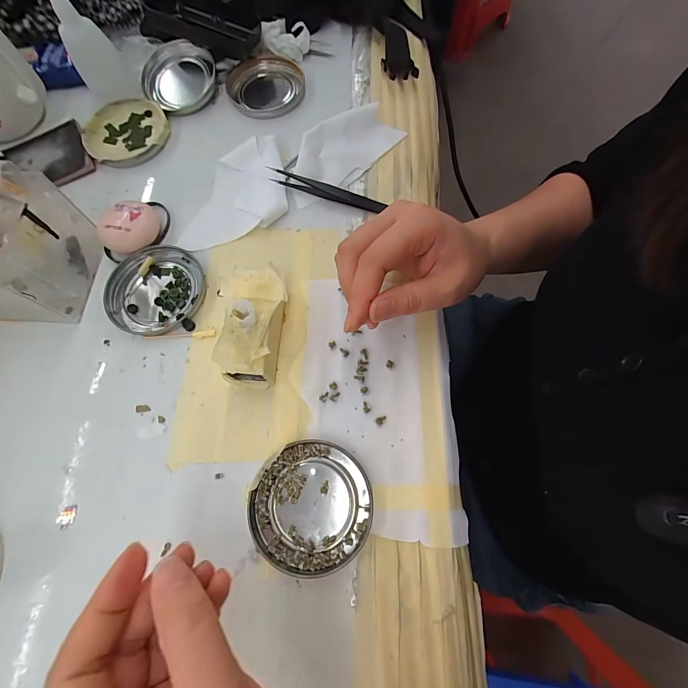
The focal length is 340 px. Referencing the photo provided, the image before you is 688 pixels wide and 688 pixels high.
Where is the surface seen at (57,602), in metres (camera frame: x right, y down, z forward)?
(-0.181, 0.163, 0.217)

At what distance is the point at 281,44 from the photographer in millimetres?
361

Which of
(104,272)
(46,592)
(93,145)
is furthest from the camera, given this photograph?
(93,145)

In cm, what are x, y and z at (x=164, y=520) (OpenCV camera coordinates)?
(-12.1, 11.9, 23.2)

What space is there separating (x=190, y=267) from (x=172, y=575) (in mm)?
227

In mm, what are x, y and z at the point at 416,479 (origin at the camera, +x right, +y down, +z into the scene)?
(49, 91, 232)

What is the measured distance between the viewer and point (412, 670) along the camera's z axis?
19.7 centimetres

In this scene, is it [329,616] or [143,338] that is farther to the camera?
[143,338]

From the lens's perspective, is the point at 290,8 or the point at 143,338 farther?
the point at 290,8

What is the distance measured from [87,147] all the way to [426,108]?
1.106ft

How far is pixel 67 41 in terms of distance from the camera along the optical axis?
0.31 meters

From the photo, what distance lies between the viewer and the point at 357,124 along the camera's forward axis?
31.8 cm

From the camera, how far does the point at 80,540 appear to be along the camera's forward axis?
0.755 feet

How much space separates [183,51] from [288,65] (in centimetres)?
10.6

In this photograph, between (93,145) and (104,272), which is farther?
(93,145)

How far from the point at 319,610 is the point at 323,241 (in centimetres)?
26.8

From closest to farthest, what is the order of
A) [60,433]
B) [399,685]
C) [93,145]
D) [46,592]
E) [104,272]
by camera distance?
[399,685]
[46,592]
[60,433]
[104,272]
[93,145]

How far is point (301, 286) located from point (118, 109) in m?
0.28

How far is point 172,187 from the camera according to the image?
1.070 ft

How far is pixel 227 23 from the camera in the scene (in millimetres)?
359

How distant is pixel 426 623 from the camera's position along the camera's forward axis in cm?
20.2

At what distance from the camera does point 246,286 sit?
25.0 centimetres

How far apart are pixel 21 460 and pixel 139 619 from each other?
0.18 metres
